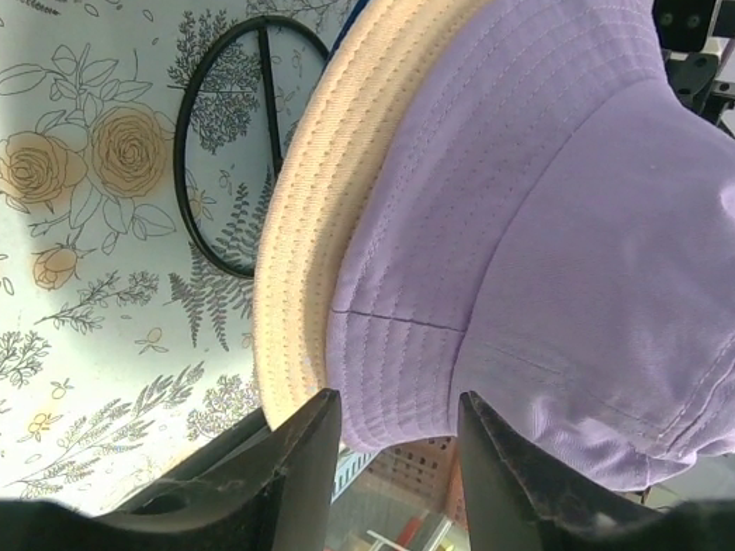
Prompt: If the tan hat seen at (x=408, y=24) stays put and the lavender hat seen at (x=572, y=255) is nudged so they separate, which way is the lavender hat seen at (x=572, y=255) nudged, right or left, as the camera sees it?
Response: Right.

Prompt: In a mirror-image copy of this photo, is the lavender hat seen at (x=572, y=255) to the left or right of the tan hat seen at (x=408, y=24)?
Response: Left.

